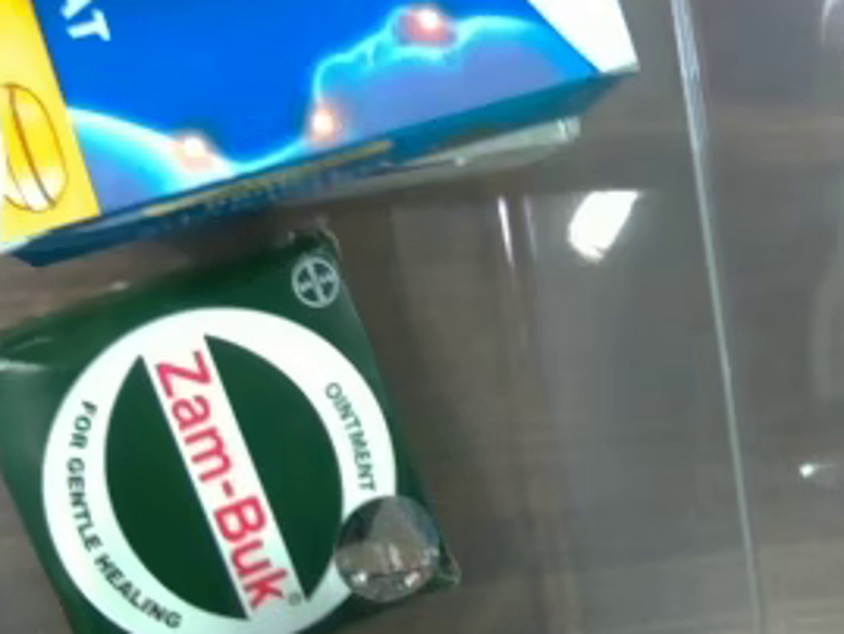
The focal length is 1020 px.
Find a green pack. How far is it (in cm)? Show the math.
Position in the image: (180, 400)
Endpoints: (32, 539), (380, 394)
Apparent size = √((380 − 32)² + (539 − 394)²) = 377 px
Real size ≈ 5.9 cm
Depth = focal length × real size / apparent size = 1020 × 5.9 / 377 = 16.0 cm
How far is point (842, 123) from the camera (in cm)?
22.1
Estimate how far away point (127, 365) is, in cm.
15.9
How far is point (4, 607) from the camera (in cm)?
18.4
